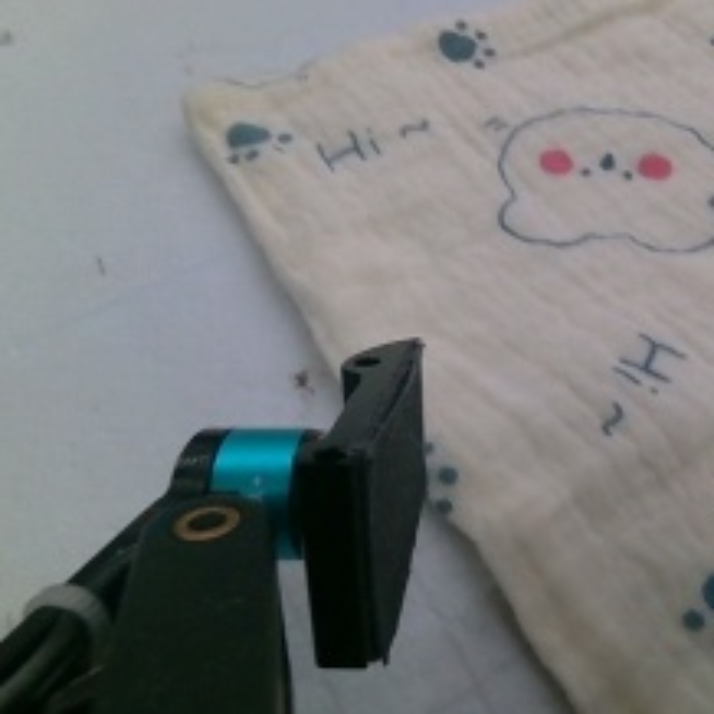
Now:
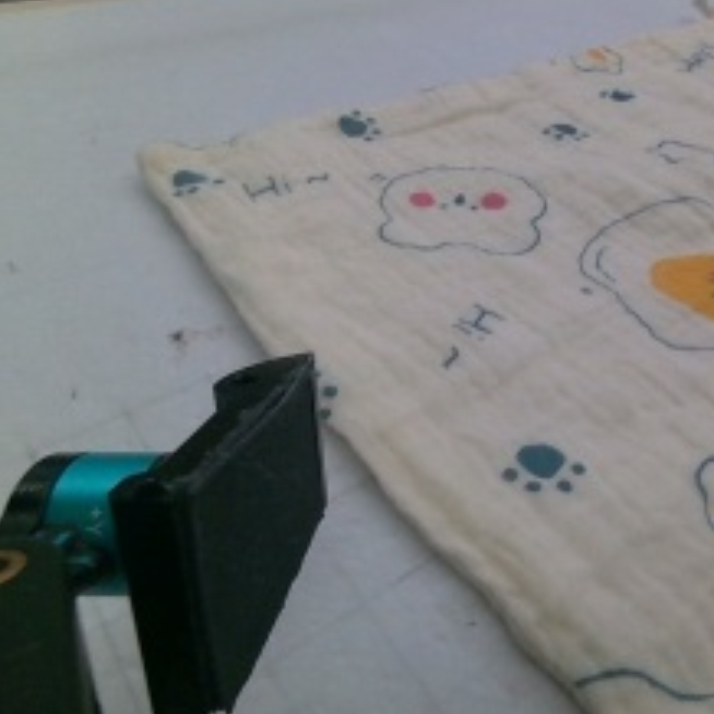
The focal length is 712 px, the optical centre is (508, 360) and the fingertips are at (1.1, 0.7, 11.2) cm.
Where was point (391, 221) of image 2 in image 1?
[515, 198]
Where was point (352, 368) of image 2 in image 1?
[474, 435]
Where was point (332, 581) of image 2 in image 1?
out of view
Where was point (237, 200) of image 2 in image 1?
[309, 169]
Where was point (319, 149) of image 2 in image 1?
[414, 82]
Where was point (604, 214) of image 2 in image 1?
out of view
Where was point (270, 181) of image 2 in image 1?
[351, 139]
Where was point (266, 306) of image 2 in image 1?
[351, 335]
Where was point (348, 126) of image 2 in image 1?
[452, 45]
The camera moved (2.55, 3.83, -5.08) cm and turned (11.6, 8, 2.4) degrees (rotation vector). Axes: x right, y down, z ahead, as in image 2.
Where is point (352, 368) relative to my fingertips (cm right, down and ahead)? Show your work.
Same point in image 1: (474, 435)
Lens distortion: small
Without the rotation = (474, 435) rotated by (-11.6, -8, -2.4) degrees = (375, 592)
Disparity in y = 592 − 368 = 224 px
Pixels from centre = 592 − 360 = 232 px
Depth = (focal length × move down − pixels from centre × move ahead) ÷ disparity = (712 × 3.83 − 232 × (-5.08)) ÷ 224 = (2726.96 − (-1178.56)) ÷ 224 = 3905.52 ÷ 224 = 17.4 cm
Right of the camera = (x − centre x) × depth ÷ focal length = (352 − 508) × 17.4 ÷ 712 = -3.8 cm
Down from the camera = (y − centre y) × depth ÷ focal length = (368 − 360) × 17.4 ÷ 712 = 0.2 cm
Offset = (right, down, depth) − fingertips = (-3.8, 0.2, 17.4) − (1.1, 0.7, 11.2) = (-4.9, -0.5, 6.2) cm
Would closing now pinch that exact spot? no
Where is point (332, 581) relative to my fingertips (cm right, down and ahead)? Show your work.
Same point in image 1: out of view, so can't triangulate
Estimated depth ≈ 13.8 cm
Right of the camera = (x − centre x) × depth ÷ focal length = (332 − 508) × 13.8 ÷ 712 = -3.4 cm
Down from the camera = (y − centre y) × depth ÷ focal length = (581 − 360) × 13.8 ÷ 712 = 4.3 cm
Offset = (right, down, depth) − fingertips = (-3.4, 4.3, 13.8) − (1.1, 0.7, 11.2) = (-4.5, 3.6, 2.6) cm
Would closing now pinch that exact spot? no
